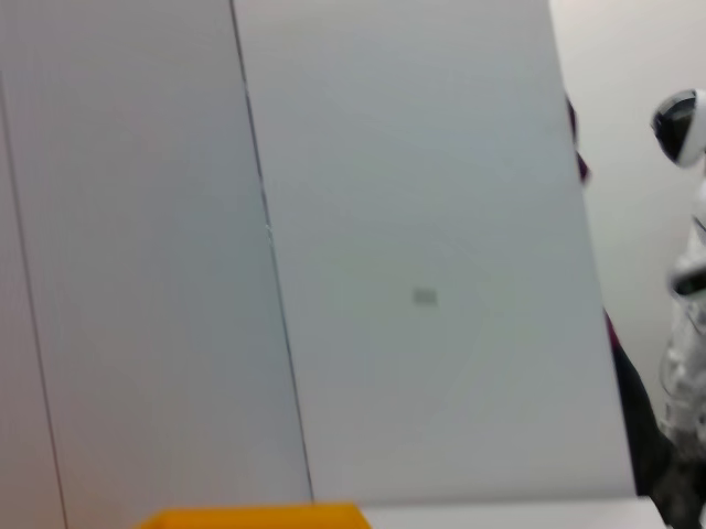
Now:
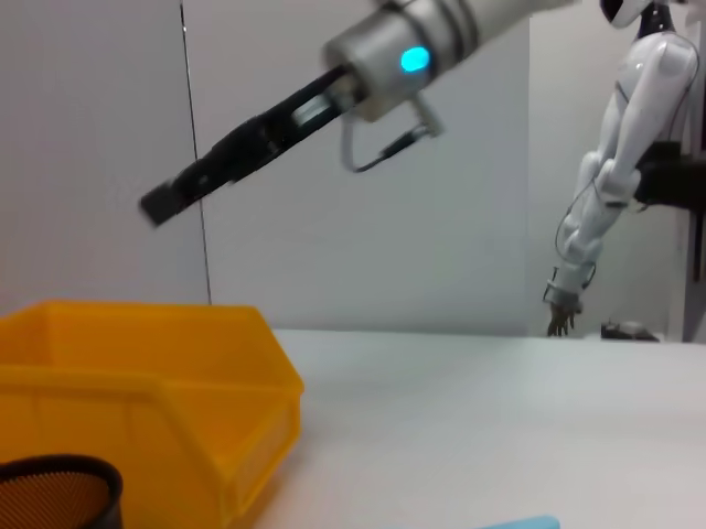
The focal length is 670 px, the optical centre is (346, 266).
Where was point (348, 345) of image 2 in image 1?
[449, 521]
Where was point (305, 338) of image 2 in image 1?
[405, 516]
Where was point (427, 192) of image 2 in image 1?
[508, 356]
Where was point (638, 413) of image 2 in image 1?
out of view
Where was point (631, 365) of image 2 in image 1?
out of view
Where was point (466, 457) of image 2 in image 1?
out of view
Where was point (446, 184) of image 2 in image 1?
[526, 347]
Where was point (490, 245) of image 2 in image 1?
[581, 404]
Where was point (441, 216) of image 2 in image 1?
[526, 379]
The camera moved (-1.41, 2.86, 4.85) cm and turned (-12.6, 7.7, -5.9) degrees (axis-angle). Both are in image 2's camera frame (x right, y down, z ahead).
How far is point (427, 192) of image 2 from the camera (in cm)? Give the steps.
Match in image 1: (508, 356)
Lens distortion: small
With the camera's turn undone = (508, 356) rotated by (12.6, -7.7, 5.9) degrees = (412, 219)
Shift in y = 219 − 192 = 27 px
Pixels from centre = 219 − 266 = -47 px
Depth = (focal length × move down − pixels from centre × move ahead) ÷ shift = (670 × 2.86 − (-47) × 4.85) ÷ 27 = (1916.2 − (-227.95)) ÷ 27 = 2144.15 ÷ 27 = 79.4 cm
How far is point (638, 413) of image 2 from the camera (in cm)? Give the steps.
Match in image 1: out of view, so can't triangulate
Estimated depth ≈ 57.1 cm
